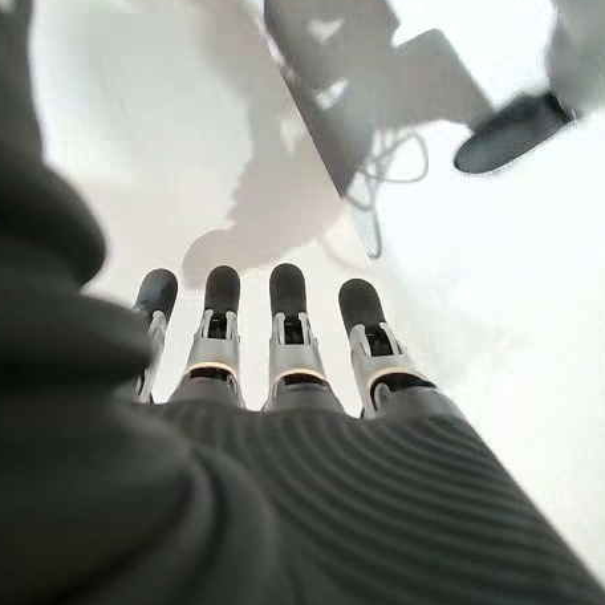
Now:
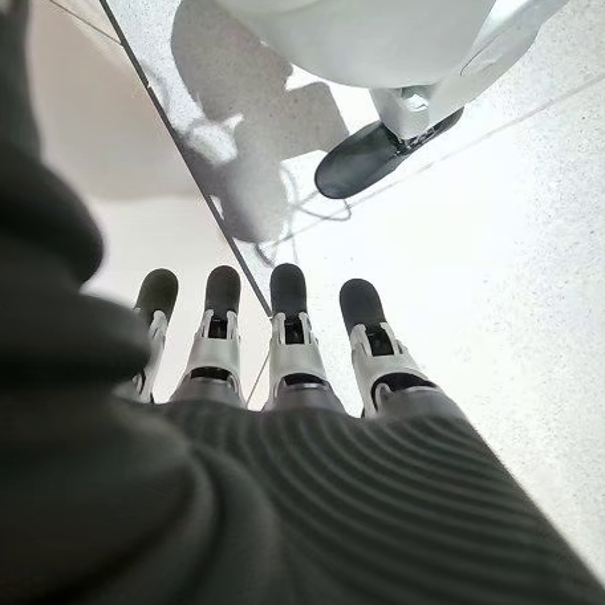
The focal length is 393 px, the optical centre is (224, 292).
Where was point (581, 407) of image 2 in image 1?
out of view
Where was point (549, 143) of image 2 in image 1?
out of view
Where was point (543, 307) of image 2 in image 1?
out of view
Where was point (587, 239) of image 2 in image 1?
out of view
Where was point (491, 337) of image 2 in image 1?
out of view
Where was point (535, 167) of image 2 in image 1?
out of view
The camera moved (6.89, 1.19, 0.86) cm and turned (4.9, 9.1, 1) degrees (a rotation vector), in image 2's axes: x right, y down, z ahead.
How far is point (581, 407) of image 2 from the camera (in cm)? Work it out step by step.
In image 1: out of view, so can't triangulate
Depth ≈ 49.3 cm
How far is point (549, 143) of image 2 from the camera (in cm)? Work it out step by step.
In image 1: out of view, so can't triangulate
Depth ≈ 44.7 cm
